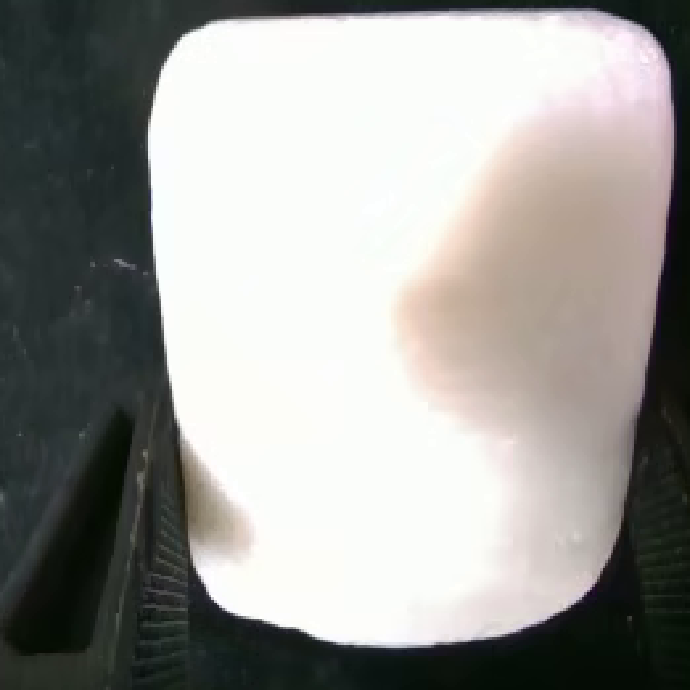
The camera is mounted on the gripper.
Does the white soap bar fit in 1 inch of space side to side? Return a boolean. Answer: false
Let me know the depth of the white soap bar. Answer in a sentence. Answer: The estimated depth of the white soap bar from the camera is 3.6 inches.
